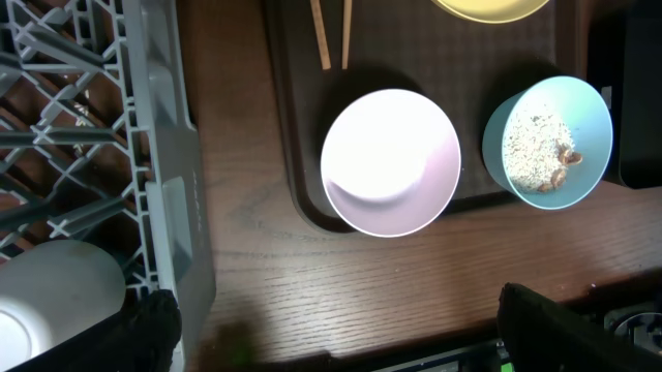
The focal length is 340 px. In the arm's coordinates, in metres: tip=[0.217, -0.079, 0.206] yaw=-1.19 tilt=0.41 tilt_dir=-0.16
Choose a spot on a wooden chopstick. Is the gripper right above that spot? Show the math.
Wooden chopstick: at (345, 24)
Spot straight below the gripper: (279, 197)
Offset right in the image: about 0.058 m
Offset up in the image: about 0.153 m
Image right, in the arm's axes = (cos(yaw), sin(yaw)) = (cos(-1.19), sin(-1.19)) = (0.372, -0.928)
Image up, in the arm's axes = (-sin(yaw), cos(yaw)) = (0.928, 0.372)
Move = offset right * image right + offset up * image up = 0.058 * (0.372, -0.928) + 0.153 * (0.928, 0.372) = (0.164, 0.003) m
Target = tip + move = (0.217, -0.079) + (0.164, 0.003) = (0.381, -0.076) m
Distance to move = sqrt(0.164^2 + 0.003^2) = 0.164 m
Lined up (within 0.02 m)? 0.164 >= 0.02, so no
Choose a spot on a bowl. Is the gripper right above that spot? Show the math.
Bowl: at (564, 92)
Spot straight below the gripper: (279, 197)
Offset right in the image: about 0.263 m
Offset up in the image: about 0.099 m
Image right, in the arm's axes = (cos(yaw), sin(yaw)) = (cos(-1.19), sin(-1.19)) = (0.372, -0.928)
Image up, in the arm's axes = (-sin(yaw), cos(yaw)) = (0.928, 0.372)
Move = offset right * image right + offset up * image up = 0.263 * (0.372, -0.928) + 0.099 * (0.928, 0.372) = (0.190, -0.207) m
Target = tip + move = (0.217, -0.079) + (0.190, -0.207) = (0.407, -0.286) m
Distance to move = sqrt(0.190^2 + (-0.207)^2) = 0.281 m
Lined up (within 0.02 m)? 0.281 >= 0.02, so no
